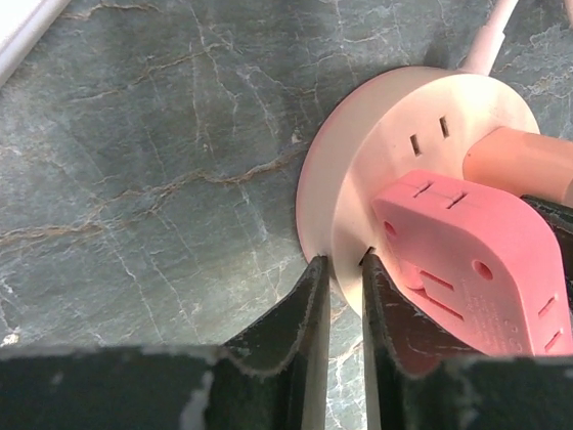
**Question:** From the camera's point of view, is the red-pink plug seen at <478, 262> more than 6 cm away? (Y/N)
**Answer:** Y

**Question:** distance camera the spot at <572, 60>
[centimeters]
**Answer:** The camera is 19.5 cm from the spot at <572, 60>.

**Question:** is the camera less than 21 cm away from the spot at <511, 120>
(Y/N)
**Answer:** Y

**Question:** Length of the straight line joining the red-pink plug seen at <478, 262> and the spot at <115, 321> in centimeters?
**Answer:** It's about 11.6 cm.

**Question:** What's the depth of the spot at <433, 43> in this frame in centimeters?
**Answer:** 16.3 cm.

